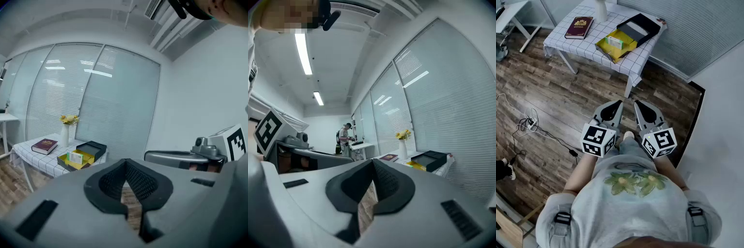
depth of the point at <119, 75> roughly 39.2 inches
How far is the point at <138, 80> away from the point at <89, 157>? roughly 48.2 inches
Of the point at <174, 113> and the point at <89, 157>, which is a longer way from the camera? the point at <174, 113>
